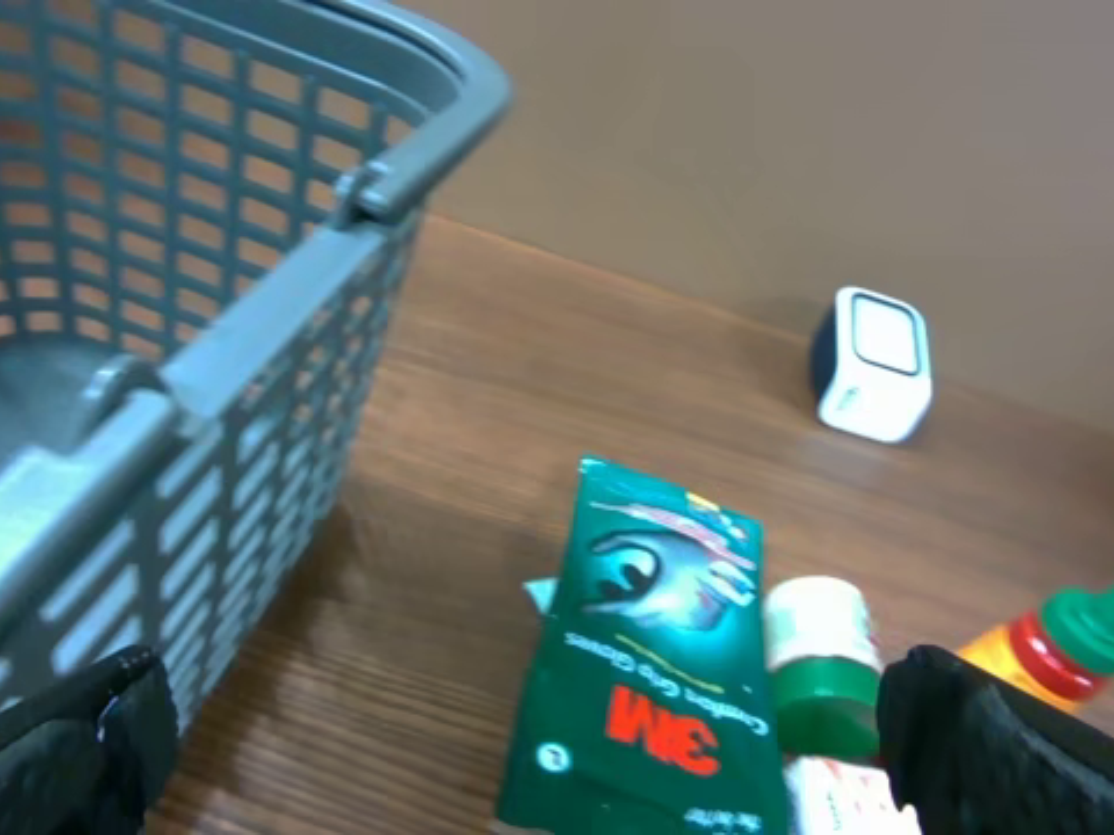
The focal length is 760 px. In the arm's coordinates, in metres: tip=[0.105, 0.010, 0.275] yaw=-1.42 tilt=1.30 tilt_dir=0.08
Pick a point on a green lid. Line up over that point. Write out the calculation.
Green lid: pixel (1089, 622)
Spot straight below the gripper: below the picture
Offset right in the picture ≈ 0.305 m
Offset up in the picture ≈ 0.151 m
Picture right, in the arm's axes = (cos(yaw), sin(yaw)) = (cos(-1.42), sin(-1.42)) = (0.150, -0.989)
Picture up, in the arm's axes = (-sin(yaw), cos(yaw)) = (0.989, 0.150)
Move = offset right × picture right + offset up × picture up = 0.305 × (0.150, -0.989) + 0.151 × (0.989, 0.150) = (0.195, -0.279) m
Target = tip + move = (0.105, 0.010) + (0.195, -0.279) = (0.300, -0.269) m
Distance to move = √(0.195² + (-0.279)²) = 0.340 m
Lined up to begin with (within 0.02 m)? 0.340 ≥ 0.02, so no
